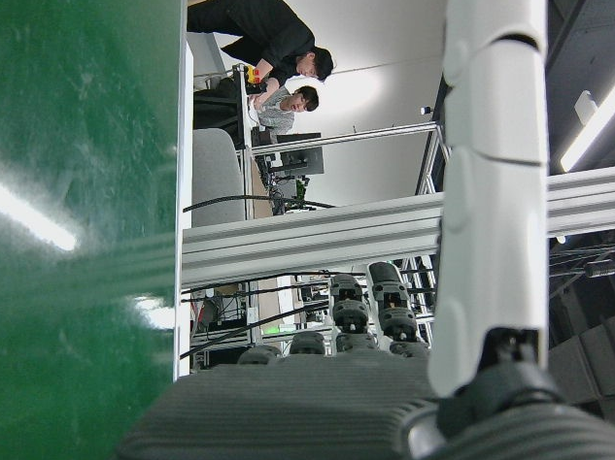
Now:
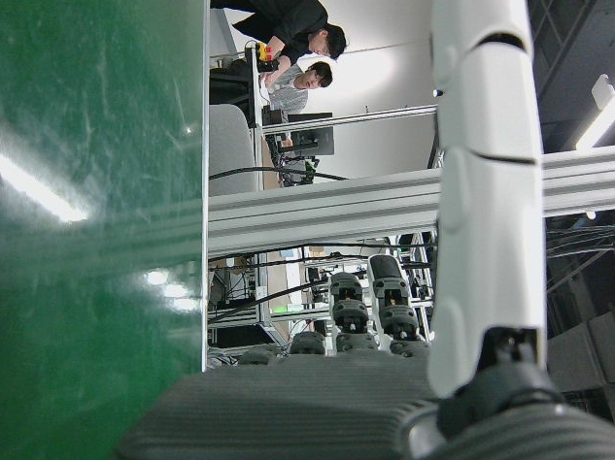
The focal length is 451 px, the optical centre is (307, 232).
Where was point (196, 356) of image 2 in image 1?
hidden
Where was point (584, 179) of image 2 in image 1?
[554, 204]
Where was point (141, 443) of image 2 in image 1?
on the gripper
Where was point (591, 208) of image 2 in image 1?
[562, 232]
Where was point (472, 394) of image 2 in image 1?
on the gripper
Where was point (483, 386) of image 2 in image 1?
on the gripper
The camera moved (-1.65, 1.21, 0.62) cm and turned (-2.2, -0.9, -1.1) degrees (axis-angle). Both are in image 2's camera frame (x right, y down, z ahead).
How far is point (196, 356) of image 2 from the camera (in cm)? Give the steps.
Same point in image 1: hidden, so can't triangulate
Depth ≈ 28.3 cm
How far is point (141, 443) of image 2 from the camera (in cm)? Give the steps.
Same point in image 1: it moves with the camera, so can't triangulate
Depth ≈ 7.5 cm
